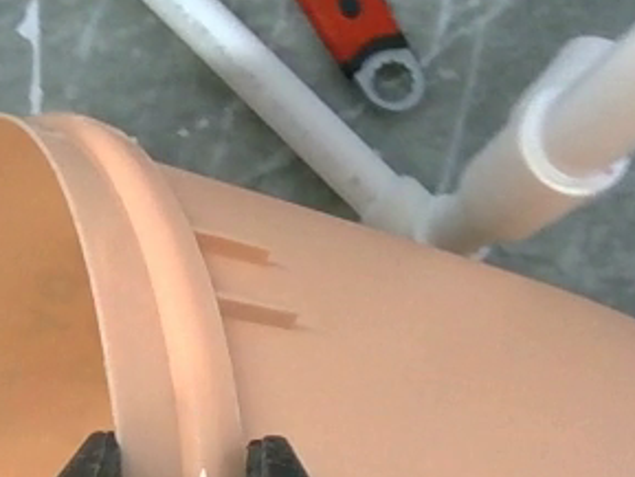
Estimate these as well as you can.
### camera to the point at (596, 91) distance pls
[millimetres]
Roughly 254 mm.

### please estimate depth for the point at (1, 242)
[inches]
10.8 in from the camera.

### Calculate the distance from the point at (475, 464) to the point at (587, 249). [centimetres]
32.2 cm or so.

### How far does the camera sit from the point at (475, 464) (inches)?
Roughly 6.6 in.

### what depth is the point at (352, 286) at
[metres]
It's 0.188 m away.

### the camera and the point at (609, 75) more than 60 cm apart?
No

